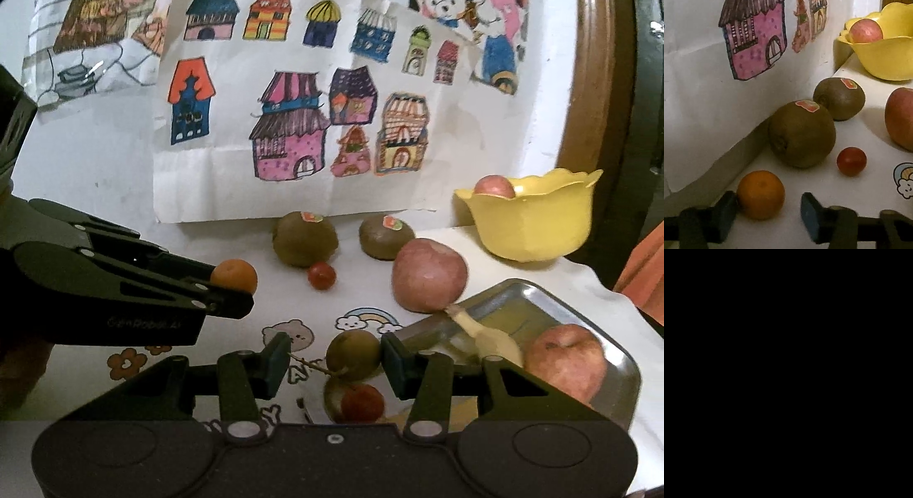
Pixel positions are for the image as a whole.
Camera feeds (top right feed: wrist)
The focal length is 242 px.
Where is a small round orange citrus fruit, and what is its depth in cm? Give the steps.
Location: (760, 195)
Endpoints: (754, 170), (768, 219)
Size in pixels = √((768 - 754)² + (219 - 170)²) = 51 px
Actual size ≈ 3.4 cm
Distance from the camera = focal length · actual size / size in pixels = 242 · 3.4 / 51 = 16.1 cm
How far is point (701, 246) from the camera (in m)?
0.074
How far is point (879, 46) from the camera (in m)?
0.316
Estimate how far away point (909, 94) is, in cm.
20.5
